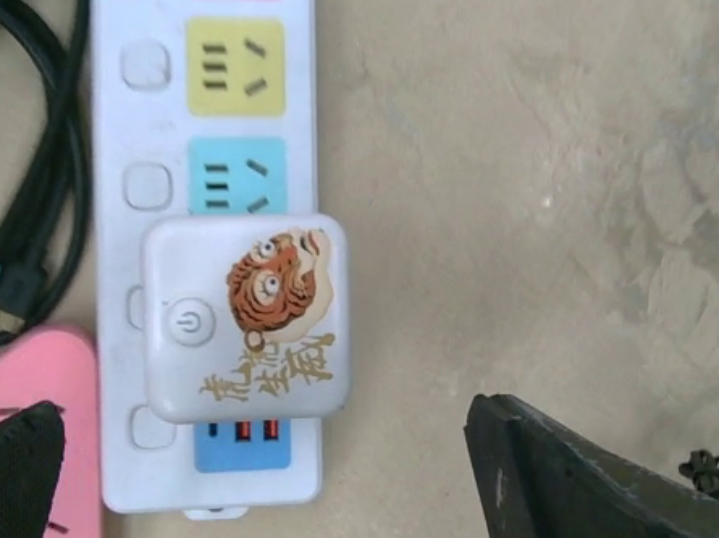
Was the camera aimed too far left to have the white cube socket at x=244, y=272 centred?
=> no
If the image is split into two equal columns numbered 0 and 1 from the right, which holds the white cube socket, column 1 or column 0?
=> column 1
